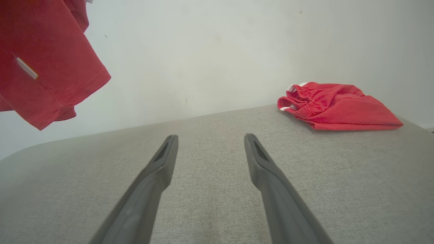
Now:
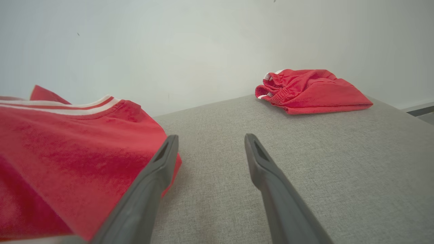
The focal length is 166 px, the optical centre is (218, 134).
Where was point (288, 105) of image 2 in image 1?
[314, 120]
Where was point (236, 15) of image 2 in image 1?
[261, 25]
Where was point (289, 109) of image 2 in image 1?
[315, 124]
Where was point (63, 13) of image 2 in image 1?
[94, 15]
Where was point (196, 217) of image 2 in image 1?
[221, 232]
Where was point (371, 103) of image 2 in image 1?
[401, 124]
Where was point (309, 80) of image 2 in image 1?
[336, 96]
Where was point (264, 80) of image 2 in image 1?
[288, 92]
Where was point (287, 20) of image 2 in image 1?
[312, 32]
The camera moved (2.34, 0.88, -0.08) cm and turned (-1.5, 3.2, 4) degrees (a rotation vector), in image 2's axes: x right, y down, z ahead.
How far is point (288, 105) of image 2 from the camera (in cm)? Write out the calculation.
Match in image 1: (314, 120)
Lens distortion: small
With the camera's turn undone = (314, 120) rotated by (1.5, -3.2, -4) degrees = (301, 110)
Shift in x = 301 − 288 = 13 px
Pixels from centre = 301 − 218 = 83 px
Depth = (focal length × move right − pixels from centre × move ahead) ÷ shift = (166 × 2.34 − 83 × (-0.08)) ÷ 13 = (388.44 − (-6.64)) ÷ 13 = 395.08 ÷ 13 = 30.4 cm
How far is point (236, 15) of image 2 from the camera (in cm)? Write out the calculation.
Match in image 1: (261, 25)
Lens distortion: small
With the camera's turn undone = (261, 25) rotated by (1.5, -3.2, -4) degrees = (244, 18)
Shift in x = 244 − 236 = 8 px, too small to triangulate
Depth ≈ 46.8 cm
